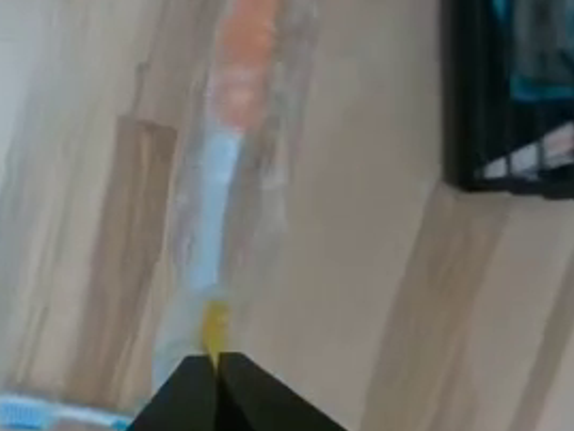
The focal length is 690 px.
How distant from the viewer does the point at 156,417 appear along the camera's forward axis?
0.078 m

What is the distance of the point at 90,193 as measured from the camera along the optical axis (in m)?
0.341

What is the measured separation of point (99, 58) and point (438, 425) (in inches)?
10.80

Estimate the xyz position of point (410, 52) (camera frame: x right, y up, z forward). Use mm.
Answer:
(61, 84, 378)

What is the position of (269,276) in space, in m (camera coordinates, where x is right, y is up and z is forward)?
(-0.010, -0.032, 0.371)

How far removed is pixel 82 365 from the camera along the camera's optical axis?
1.146ft

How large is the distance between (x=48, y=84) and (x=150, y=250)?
0.323 feet

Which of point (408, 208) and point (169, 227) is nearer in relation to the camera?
point (169, 227)

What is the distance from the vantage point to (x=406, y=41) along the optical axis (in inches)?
14.82

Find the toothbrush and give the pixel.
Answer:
[229,156]

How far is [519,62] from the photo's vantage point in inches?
14.09

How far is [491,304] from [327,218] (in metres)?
0.107

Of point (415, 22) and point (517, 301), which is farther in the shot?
point (517, 301)

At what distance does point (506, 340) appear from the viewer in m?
0.412

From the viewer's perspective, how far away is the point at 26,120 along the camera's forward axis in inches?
12.94

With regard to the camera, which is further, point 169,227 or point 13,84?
point 169,227

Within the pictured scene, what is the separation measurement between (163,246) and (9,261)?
0.079m

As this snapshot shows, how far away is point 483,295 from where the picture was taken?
15.94 inches
